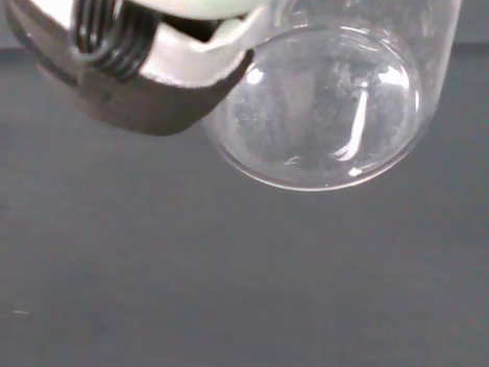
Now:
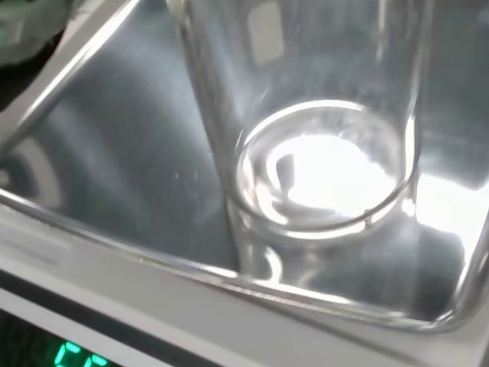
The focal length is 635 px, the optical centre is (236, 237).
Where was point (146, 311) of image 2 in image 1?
out of view
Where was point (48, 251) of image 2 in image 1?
out of view
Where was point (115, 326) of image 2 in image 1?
out of view
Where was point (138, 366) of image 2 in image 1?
out of view
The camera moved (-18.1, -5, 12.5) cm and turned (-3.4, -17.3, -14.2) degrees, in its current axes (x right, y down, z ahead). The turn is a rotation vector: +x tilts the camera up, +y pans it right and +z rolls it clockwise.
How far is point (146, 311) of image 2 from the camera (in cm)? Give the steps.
In image 1: out of view, so can't triangulate
Estimated depth ≈ 21.3 cm
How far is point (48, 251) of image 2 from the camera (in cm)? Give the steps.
In image 1: out of view, so can't triangulate
Estimated depth ≈ 23.6 cm
